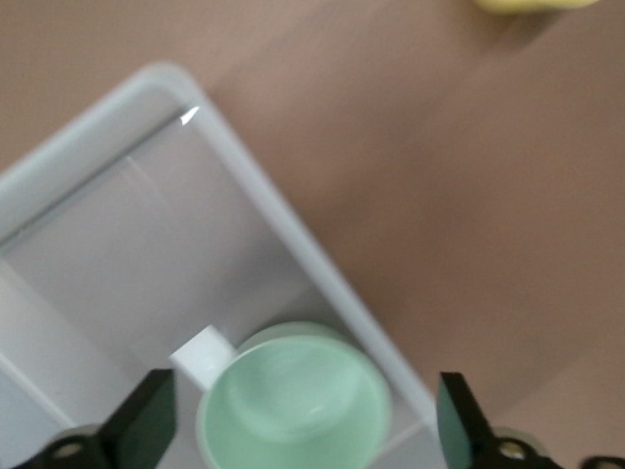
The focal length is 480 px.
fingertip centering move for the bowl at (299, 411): Left by 1.9 cm and down by 10.9 cm.
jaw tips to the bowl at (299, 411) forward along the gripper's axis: 17.8 cm.
